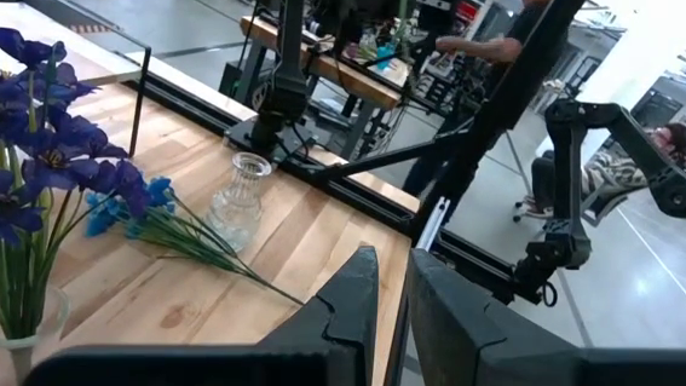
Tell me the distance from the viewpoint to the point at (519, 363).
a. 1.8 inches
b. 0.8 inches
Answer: a.
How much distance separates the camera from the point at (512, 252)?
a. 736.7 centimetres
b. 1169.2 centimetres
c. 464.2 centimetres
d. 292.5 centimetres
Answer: d.
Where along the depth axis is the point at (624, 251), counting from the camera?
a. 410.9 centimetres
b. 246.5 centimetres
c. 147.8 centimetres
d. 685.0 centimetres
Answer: a.
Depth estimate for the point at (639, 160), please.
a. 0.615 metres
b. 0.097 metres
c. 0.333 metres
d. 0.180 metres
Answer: a.
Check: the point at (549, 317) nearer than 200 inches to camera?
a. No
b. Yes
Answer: b.
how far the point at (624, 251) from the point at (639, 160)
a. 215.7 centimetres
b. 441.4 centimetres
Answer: b.
